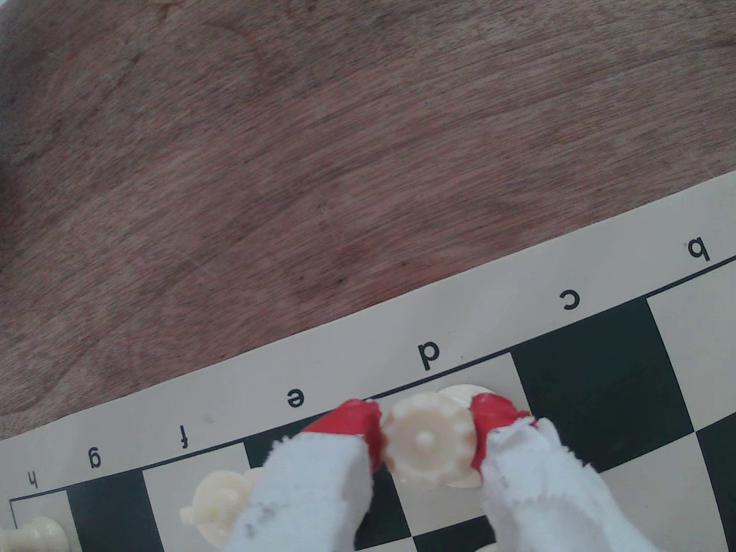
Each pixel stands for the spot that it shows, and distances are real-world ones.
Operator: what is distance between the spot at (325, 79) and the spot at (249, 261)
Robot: About 2.4 in apart.
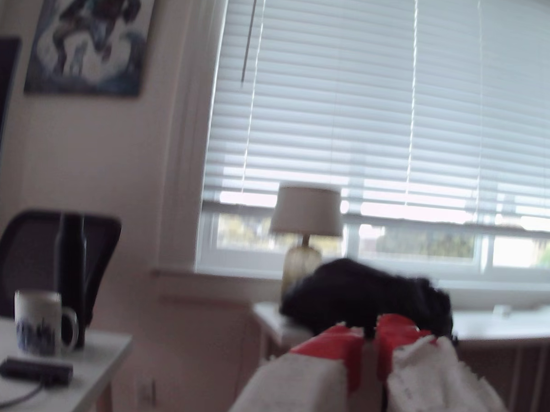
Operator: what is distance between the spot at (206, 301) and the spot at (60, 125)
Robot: About 24.5 in apart.
